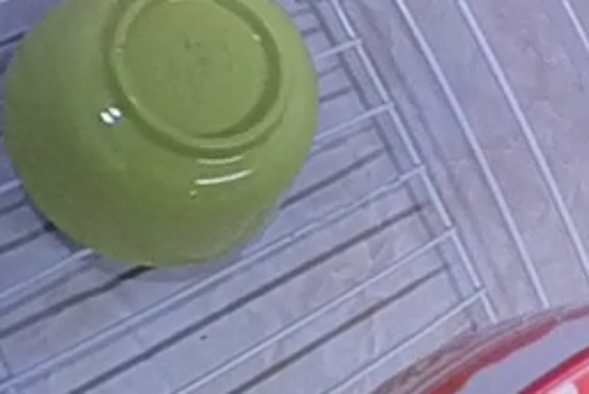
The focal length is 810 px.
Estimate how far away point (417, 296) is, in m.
0.349
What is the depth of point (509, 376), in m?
0.079
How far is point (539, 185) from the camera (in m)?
0.381
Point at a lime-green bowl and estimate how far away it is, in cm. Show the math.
Position in the image: (162, 91)
Edge pixels: (38, 27), (285, 192)
Size in pixels = √((285 - 38)² + (192 - 27)²) = 297 px
Actual size ≈ 9.6 cm
Depth = focal length · actual size / size in pixels = 810 · 9.6 / 297 = 26.2 cm
